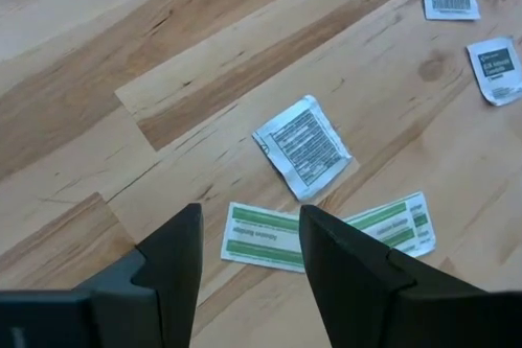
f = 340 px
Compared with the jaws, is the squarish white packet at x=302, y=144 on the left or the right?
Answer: That's right.
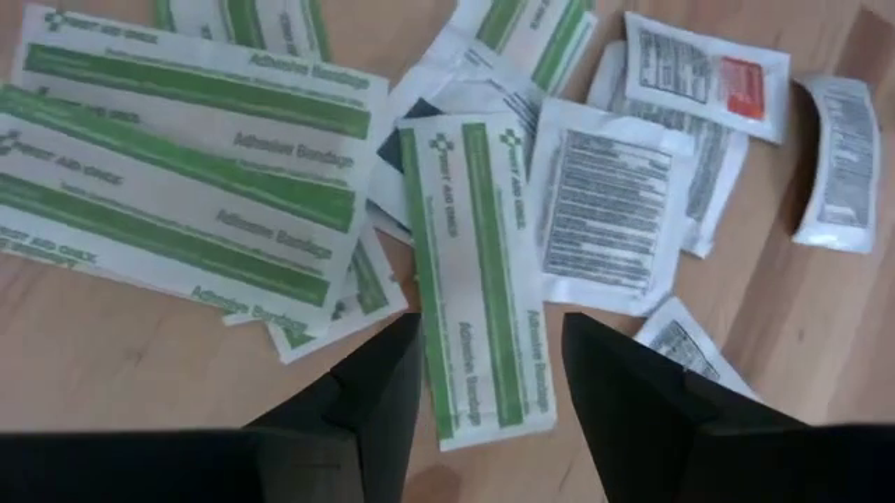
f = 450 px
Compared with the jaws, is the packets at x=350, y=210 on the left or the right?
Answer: That's left.
